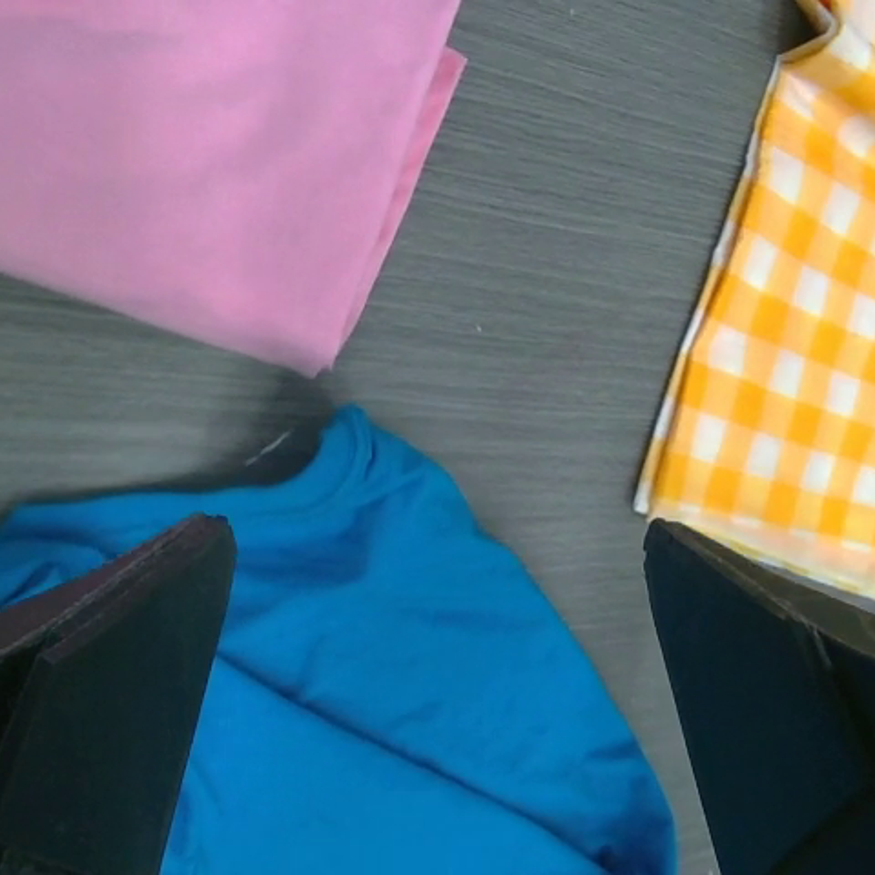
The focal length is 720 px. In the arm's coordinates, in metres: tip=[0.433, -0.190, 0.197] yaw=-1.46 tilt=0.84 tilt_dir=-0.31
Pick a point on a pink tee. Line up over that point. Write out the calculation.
Pink tee: pixel (181, 164)
Where the gripper would land: (268, 436)
Gap right in the image ≈ -0.034 m
Gap up in the image ≈ 0.099 m
Image right, in the arm's axes = (cos(yaw), sin(yaw)) = (cos(-1.46), sin(-1.46)) = (0.111, -0.994)
Image up, in the arm's axes = (-sin(yaw), cos(yaw)) = (0.994, 0.111)
Move = gap right * image right + gap up * image up = -0.034 * (0.111, -0.994) + 0.099 * (0.994, 0.111) = (0.095, 0.045) m
Target = tip + move = (0.433, -0.190) + (0.095, 0.045) = (0.528, -0.145) m
Distance to move = sqrt(0.095^2 + 0.045^2) = 0.105 m
Lined up to begin with (within 0.02 m)? 0.105 >= 0.02, so no
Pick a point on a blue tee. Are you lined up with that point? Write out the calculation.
Blue tee: pixel (400, 713)
Where the gripper would land: (268, 436)
Gap right in the image ≈ 0.058 m
Gap up in the image ≈ -0.136 m
Image right, in the arm's axes = (cos(yaw), sin(yaw)) = (cos(-1.46), sin(-1.46)) = (0.111, -0.994)
Image up, in the arm's axes = (-sin(yaw), cos(yaw)) = (0.994, 0.111)
Move = gap right * image right + gap up * image up = 0.058 * (0.111, -0.994) + (-0.136) * (0.994, 0.111) = (-0.129, -0.073) m
Target = tip + move = (0.433, -0.190) + (-0.129, -0.073) = (0.304, -0.263) m
Distance to move = sqrt((-0.129)^2 + (-0.073)^2) = 0.148 m
Lined up (within 0.02 m)? 0.148 >= 0.02, so no
